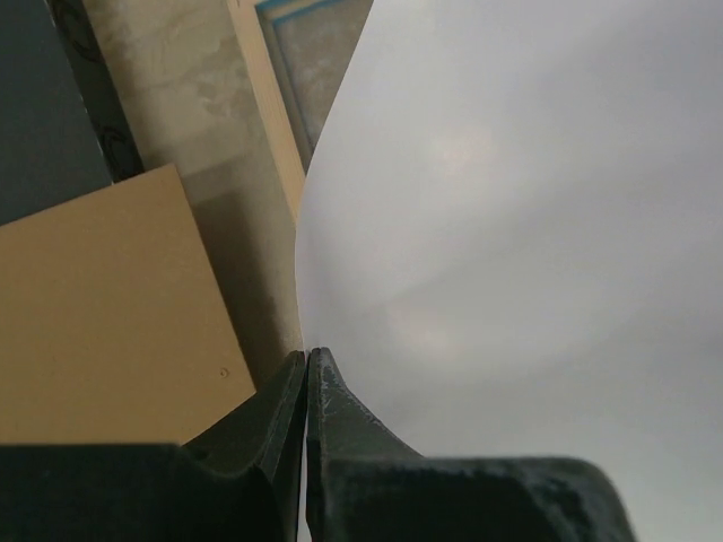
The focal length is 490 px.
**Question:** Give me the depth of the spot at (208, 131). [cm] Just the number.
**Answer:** 29.0

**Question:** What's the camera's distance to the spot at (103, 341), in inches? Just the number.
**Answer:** 10.1

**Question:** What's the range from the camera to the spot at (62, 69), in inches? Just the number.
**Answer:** 9.9

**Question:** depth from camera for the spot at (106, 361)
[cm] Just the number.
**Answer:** 25.7

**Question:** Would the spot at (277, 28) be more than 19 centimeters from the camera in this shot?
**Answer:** Yes

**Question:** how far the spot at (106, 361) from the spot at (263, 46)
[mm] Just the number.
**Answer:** 197

